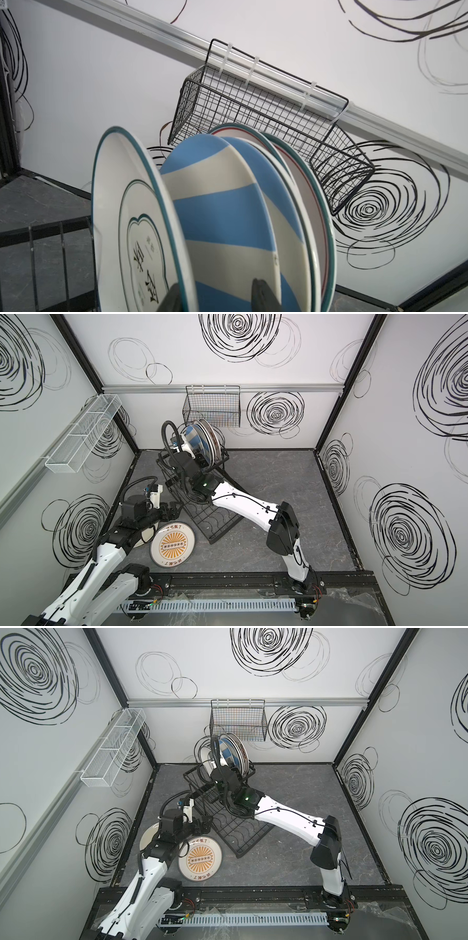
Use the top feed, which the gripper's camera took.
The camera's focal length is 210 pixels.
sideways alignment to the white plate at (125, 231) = left 75mm
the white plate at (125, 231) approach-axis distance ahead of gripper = 66mm
